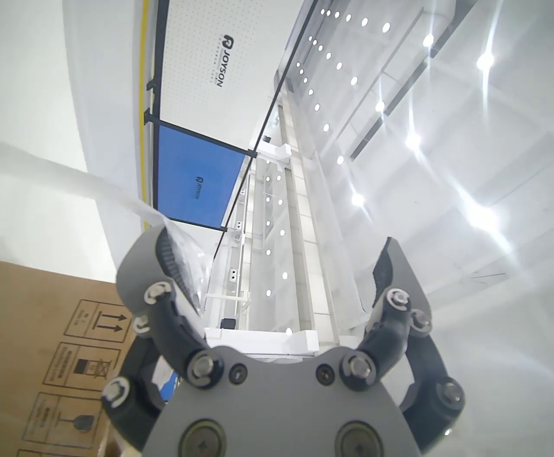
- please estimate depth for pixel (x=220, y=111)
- Roughly 6.7 ft from the viewpoint.
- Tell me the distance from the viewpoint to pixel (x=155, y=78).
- I'd say 5.8 ft.
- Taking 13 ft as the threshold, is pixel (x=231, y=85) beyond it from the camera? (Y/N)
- N
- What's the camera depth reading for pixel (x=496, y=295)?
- About 10.4 ft.
